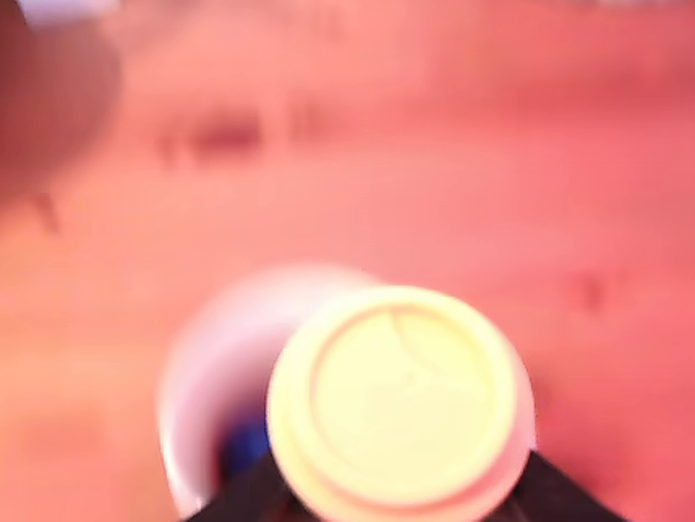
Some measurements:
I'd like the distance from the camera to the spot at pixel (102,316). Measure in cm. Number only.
32.3
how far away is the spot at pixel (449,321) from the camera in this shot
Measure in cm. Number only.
10.1
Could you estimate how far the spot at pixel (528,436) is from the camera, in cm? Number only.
9.7
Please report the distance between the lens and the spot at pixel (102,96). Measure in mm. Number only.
402
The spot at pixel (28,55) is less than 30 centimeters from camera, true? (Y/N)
N
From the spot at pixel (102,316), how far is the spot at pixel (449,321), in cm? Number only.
25.3
